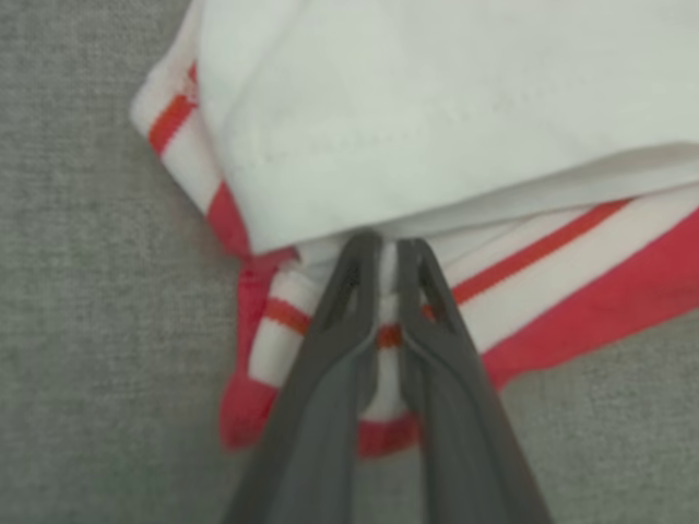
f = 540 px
Pixel (197, 57) appears at a camera distance of 3.5 inches.
The direct distance between pixel (178, 342) and pixel (197, 57) works out to 1.9 inches.
Measured from the camera, pixel (111, 60) is 3.7 inches away.
The photo places pixel (116, 277) at a depth of 3.6 inches.
Pixel (310, 309) has a depth from the camera of 3.7 inches.
The estimated depth of pixel (178, 342) from the camera is 3.6 inches.
The distance from the camera to pixel (22, 213) is 3.5 inches.
